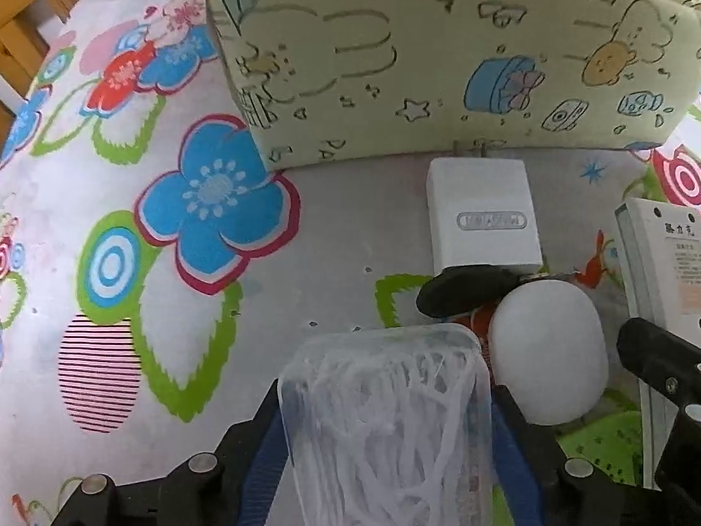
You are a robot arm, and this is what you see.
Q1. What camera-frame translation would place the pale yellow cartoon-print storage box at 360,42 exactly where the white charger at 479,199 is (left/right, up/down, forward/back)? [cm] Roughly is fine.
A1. 4 right, 4 down, 4 forward

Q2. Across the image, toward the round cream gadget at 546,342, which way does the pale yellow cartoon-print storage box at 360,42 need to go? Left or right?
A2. right

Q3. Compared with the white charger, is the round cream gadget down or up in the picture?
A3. down

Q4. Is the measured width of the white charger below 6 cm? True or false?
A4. True

